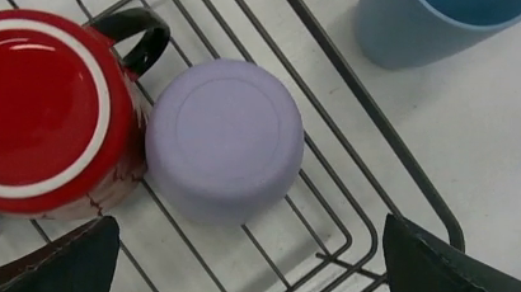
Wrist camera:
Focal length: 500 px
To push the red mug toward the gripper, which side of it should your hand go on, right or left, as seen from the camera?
Left

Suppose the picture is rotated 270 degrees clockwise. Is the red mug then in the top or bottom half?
Bottom

